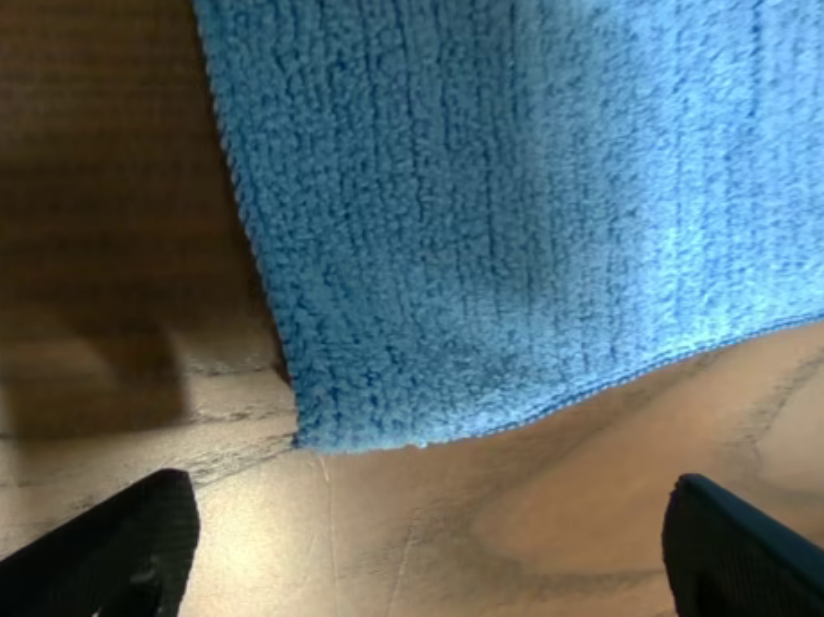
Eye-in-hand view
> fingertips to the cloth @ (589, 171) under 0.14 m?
Yep
